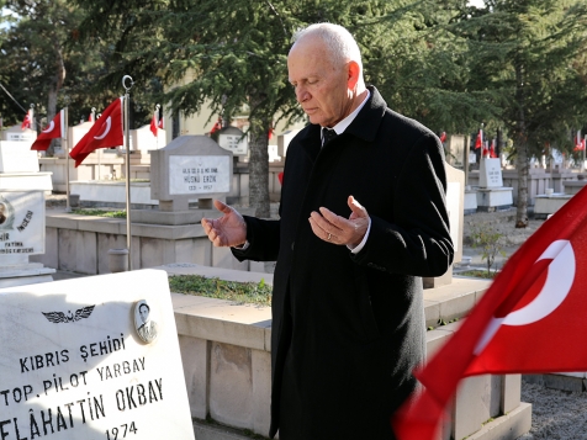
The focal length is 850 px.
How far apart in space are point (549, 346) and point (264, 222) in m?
1.08

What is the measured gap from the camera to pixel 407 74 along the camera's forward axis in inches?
537

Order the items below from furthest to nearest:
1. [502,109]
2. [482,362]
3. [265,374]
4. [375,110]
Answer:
[502,109] > [265,374] > [375,110] > [482,362]

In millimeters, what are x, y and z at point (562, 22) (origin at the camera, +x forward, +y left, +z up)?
(17675, -5551, 4071)

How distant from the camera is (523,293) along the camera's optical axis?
2054 mm

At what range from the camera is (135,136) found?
24.2 meters

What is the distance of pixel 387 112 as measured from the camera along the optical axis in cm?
245

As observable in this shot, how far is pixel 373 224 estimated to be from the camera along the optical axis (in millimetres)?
2109

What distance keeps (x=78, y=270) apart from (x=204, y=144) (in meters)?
2.49

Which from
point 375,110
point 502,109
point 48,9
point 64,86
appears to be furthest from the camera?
point 64,86

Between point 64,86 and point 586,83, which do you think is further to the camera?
point 64,86

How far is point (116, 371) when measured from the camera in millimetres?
2880

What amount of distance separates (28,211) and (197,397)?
448 cm

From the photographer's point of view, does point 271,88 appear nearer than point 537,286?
No

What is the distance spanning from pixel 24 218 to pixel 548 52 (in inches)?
495

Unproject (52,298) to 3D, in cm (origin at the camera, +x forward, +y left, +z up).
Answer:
(273, 79, -26)

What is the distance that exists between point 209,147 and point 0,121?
33.5 m

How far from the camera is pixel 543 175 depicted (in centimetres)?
2585

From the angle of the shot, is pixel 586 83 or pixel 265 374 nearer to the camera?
pixel 265 374

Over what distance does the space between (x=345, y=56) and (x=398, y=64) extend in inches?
460

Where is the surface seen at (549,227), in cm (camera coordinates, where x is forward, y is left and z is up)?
(211, -63, -2)

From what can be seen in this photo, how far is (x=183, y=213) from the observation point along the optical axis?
10.3 metres

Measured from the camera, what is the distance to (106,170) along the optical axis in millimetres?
23380
